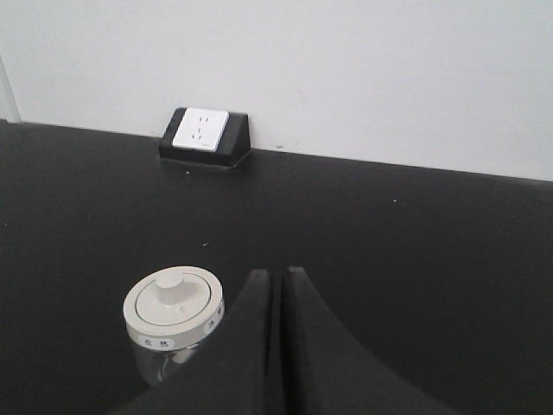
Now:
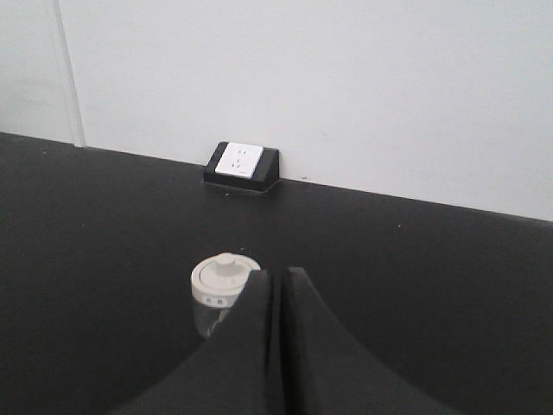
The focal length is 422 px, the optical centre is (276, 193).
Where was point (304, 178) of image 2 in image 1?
[279, 147]
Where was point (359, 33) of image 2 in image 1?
out of view
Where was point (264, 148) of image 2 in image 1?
[230, 113]
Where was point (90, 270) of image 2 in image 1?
[7, 288]
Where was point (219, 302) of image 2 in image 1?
[163, 344]
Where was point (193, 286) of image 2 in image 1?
[127, 322]
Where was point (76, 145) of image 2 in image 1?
[9, 121]
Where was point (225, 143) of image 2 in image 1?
[183, 110]
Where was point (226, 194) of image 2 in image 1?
[187, 173]
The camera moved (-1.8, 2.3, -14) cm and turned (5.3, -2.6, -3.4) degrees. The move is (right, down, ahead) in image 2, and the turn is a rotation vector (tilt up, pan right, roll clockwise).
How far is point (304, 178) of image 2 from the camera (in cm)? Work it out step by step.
Match in image 1: (279, 147)
Lens distortion: small
Without the rotation = (279, 147) rotated by (-5.3, 2.6, 3.4) degrees = (300, 187)
Parallax in y = 187 − 178 = 9 px, too small to triangulate
Depth ≈ 93.5 cm
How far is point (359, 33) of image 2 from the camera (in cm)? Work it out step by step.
Match in image 1: out of view, so can't triangulate
Depth ≈ 77.5 cm
